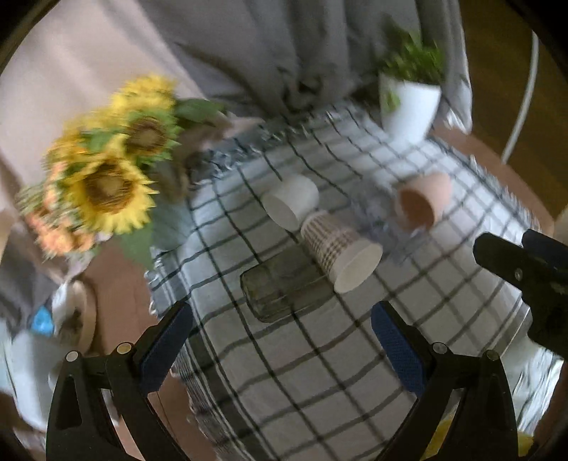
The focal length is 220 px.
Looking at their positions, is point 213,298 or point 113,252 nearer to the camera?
point 213,298

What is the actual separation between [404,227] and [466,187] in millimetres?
254

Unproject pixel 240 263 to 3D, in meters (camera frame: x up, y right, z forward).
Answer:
(-0.034, -0.061, 0.314)

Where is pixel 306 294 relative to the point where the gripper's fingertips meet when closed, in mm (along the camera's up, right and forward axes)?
(-35, 32, 144)

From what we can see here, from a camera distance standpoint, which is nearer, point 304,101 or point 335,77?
point 335,77

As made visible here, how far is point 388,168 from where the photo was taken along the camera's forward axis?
1.203ft

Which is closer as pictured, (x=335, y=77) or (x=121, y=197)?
(x=121, y=197)

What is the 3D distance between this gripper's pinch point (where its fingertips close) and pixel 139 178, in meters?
0.157

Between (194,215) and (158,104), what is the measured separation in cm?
22.4

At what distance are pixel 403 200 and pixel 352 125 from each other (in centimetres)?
29.1

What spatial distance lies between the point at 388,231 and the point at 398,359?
7.69 inches

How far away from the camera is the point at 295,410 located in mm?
199

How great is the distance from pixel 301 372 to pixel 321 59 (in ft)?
1.725

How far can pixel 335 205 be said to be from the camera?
341 mm

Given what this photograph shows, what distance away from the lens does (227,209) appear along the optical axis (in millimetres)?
376

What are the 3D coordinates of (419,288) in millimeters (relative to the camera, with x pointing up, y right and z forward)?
(-65, 185, 247)

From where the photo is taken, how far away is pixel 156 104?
19.1 cm

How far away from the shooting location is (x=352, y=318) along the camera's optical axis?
24.8 centimetres

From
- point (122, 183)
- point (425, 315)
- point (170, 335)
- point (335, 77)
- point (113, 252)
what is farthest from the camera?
point (113, 252)

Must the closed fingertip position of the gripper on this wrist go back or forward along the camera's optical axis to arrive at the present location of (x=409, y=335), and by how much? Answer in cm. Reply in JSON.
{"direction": "back", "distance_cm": 5.8}

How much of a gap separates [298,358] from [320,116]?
49.5cm

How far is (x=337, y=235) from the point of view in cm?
24.0

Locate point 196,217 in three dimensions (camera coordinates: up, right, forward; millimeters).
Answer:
(42, -156, 379)

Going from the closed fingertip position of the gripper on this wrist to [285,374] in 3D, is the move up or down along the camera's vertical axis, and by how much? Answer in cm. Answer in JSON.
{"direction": "down", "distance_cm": 12.5}

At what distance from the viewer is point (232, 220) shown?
359 mm

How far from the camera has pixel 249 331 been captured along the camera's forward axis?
0.259 m

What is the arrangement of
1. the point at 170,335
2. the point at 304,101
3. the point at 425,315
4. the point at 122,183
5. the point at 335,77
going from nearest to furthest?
the point at 170,335
the point at 122,183
the point at 425,315
the point at 335,77
the point at 304,101
